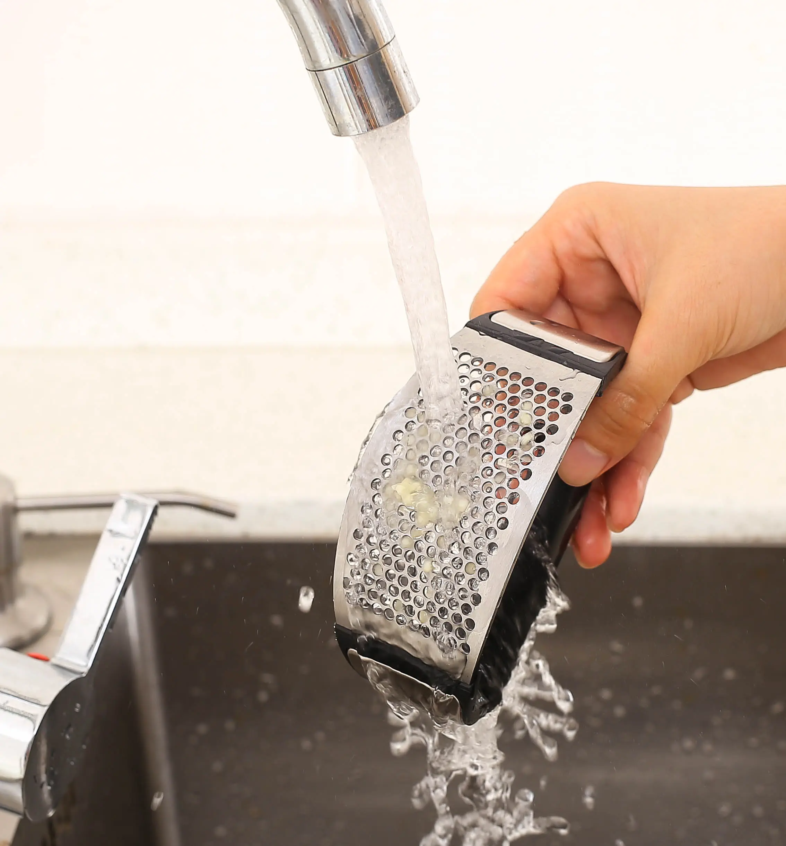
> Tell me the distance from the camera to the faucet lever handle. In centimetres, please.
41.8 cm.
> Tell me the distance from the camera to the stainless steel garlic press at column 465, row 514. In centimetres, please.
37.5 cm.
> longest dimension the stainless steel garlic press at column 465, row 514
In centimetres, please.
10.6 cm.
